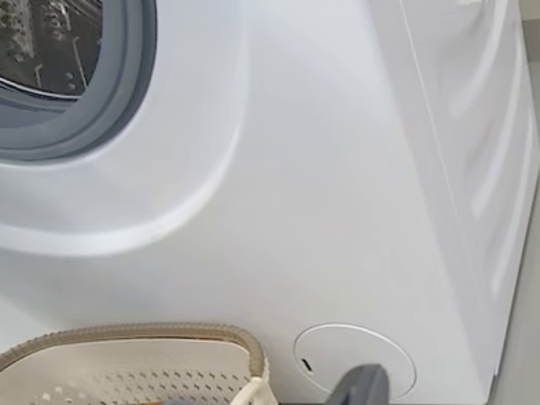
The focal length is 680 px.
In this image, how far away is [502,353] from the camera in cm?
60.7

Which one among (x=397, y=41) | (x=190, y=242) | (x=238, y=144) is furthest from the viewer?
(x=190, y=242)

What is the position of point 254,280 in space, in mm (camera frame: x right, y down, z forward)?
(-10, 61, 556)

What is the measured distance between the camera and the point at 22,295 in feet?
2.230

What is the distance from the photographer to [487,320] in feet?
1.847

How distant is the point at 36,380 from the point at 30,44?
287 mm

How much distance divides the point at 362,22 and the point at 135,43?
15.6cm

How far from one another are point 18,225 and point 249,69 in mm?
288

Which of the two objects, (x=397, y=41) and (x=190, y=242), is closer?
(x=397, y=41)

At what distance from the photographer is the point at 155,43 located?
478 millimetres

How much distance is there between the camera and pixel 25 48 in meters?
0.646

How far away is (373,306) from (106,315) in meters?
0.248

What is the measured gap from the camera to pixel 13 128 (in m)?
0.577

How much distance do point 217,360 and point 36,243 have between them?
0.168m

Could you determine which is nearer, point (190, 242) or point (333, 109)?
point (333, 109)

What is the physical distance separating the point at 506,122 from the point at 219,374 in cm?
36.3

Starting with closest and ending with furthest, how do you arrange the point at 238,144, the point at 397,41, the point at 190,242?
the point at 397,41 < the point at 238,144 < the point at 190,242

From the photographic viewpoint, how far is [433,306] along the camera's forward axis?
49.9cm

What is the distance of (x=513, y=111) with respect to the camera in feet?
2.286

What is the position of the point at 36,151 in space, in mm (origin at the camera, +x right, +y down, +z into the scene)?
(-160, -34, 576)

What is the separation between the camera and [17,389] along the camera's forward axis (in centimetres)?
67.7

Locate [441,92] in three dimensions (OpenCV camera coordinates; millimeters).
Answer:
(119, -79, 484)

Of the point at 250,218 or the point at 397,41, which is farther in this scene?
the point at 250,218
